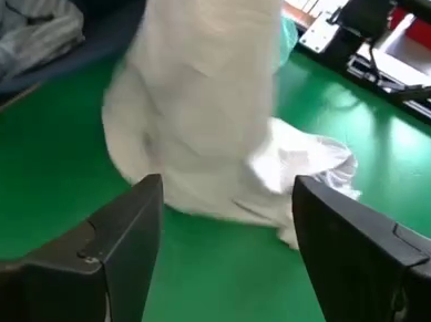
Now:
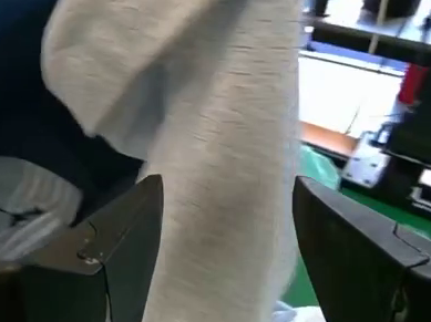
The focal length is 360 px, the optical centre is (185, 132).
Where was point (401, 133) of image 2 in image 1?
[353, 6]
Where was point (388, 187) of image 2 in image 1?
[331, 54]
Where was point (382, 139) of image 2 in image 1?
[335, 19]
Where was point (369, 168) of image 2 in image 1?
[321, 39]
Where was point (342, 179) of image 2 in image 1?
[298, 43]
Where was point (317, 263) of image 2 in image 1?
on the gripper
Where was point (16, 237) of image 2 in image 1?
[39, 30]
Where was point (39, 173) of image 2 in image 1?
out of view
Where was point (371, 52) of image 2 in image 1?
out of view
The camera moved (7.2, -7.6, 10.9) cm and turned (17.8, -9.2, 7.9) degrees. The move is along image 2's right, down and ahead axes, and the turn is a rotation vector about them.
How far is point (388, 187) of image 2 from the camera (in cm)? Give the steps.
Match in image 1: (331, 54)
Lens distortion: small
With the camera's turn undone = (331, 54) rotated by (-17.8, 9.2, -7.9) degrees = (393, 141)
Shift in y = 141 - 187 = -46 px
Pixels from centre = 141 - 132 = 9 px
Depth = (focal length * move down - pixels from centre * move ahead) / shift = (360 * (-7.6) - 9 * 10.9) / (-46) = (-2736 - 98.1) / (-46) = -2834.1 / (-46) = 61.6 cm
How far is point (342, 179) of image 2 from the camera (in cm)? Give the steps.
Match in image 1: (298, 43)
Lens distortion: small
With the camera's turn undone = (298, 43) rotated by (-17.8, 9.2, -7.9) degrees = (354, 135)
Shift in y = 135 - 179 = -44 px
Pixels from centre = 135 - 132 = 3 px
Depth = (focal length * move down - pixels from centre * move ahead) / shift = (360 * (-7.6) - 3 * 10.9) / (-44) = (-2736 - 32.7) / (-44) = -2768.7 / (-44) = 62.9 cm
